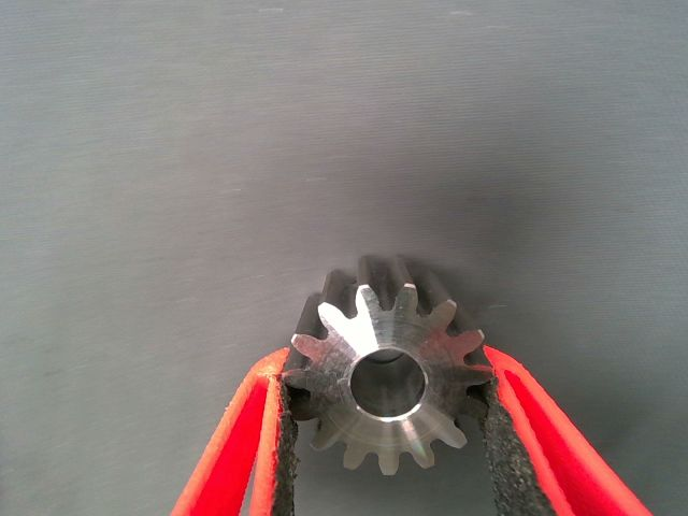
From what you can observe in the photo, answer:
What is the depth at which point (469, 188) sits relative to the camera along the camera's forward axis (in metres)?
0.100

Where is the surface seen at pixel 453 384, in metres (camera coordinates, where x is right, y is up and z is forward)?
(0.021, -0.023, 0.081)

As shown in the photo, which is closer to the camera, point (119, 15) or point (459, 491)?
point (119, 15)

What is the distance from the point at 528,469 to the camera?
0.066 meters

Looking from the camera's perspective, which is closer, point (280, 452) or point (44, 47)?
point (280, 452)

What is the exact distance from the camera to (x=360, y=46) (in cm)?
9.3

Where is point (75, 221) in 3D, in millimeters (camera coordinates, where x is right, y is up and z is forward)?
(-69, 11, 104)

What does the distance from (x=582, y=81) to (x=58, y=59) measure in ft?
0.396

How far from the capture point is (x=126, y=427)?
0.116 metres

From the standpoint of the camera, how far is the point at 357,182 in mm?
100

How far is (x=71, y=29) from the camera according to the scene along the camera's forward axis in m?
0.093

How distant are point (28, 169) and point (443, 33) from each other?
4.12 inches

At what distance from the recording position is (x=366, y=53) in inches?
3.67

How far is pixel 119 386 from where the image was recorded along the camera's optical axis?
0.113 meters

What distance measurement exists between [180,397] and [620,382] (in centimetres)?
12.0

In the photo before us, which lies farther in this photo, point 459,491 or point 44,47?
point 459,491

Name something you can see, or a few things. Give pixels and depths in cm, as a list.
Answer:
- gear [385, 372]: 9.1 cm

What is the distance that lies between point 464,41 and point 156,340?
10.6cm
